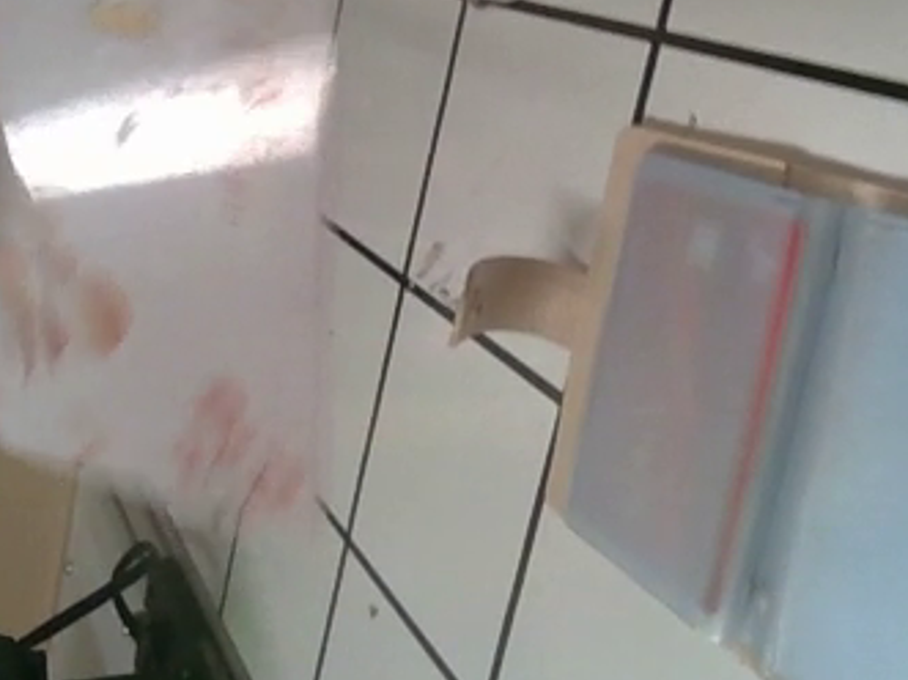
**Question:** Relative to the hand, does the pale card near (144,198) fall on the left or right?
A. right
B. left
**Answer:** B

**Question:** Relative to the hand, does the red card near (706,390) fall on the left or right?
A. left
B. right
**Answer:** B

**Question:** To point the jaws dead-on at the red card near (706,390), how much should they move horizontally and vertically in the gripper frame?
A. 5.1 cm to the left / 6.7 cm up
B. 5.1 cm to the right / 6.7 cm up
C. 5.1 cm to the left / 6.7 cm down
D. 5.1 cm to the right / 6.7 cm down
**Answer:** D

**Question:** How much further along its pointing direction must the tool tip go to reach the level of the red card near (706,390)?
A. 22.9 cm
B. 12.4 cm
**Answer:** B

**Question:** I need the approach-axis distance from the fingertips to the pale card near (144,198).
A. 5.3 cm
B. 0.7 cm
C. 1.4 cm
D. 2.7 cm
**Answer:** A

